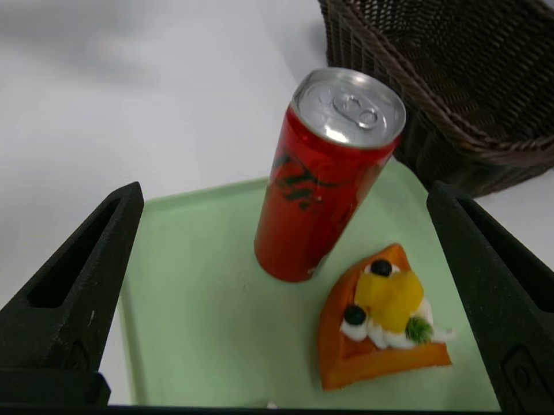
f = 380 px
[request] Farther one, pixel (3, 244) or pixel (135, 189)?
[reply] Pixel (3, 244).
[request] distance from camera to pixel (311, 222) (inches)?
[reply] Approx. 8.4 inches.
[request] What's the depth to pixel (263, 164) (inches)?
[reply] Approx. 13.8 inches.
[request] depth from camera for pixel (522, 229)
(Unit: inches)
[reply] Approx. 13.8 inches.
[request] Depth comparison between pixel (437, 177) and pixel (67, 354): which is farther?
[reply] Pixel (437, 177).
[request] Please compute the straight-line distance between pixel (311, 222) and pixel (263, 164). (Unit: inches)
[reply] Approx. 5.9 inches.
